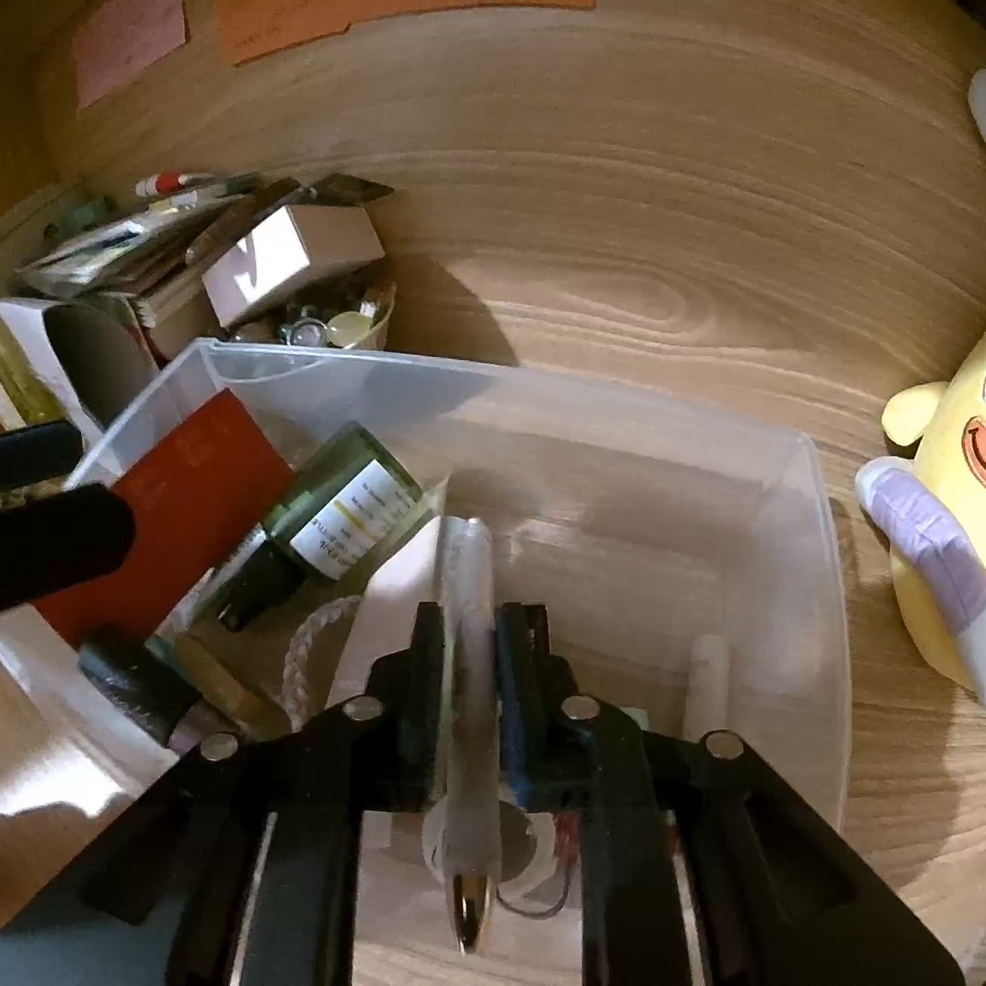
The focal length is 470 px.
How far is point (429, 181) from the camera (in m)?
0.200
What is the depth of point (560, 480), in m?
0.180
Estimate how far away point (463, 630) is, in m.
0.121
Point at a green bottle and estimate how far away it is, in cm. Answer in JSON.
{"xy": [352, 491], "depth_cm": 15.7}
